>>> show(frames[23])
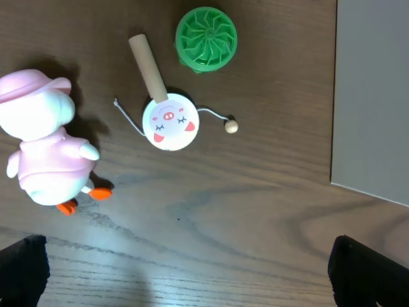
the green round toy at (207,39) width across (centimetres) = 5.1
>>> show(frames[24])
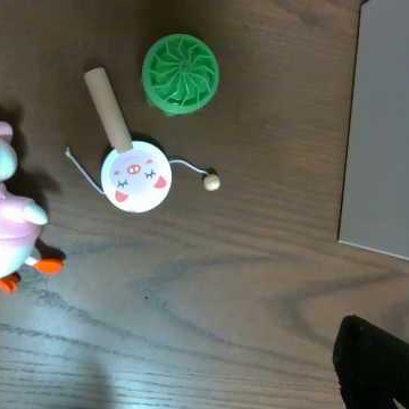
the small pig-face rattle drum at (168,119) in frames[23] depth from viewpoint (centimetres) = 25.7
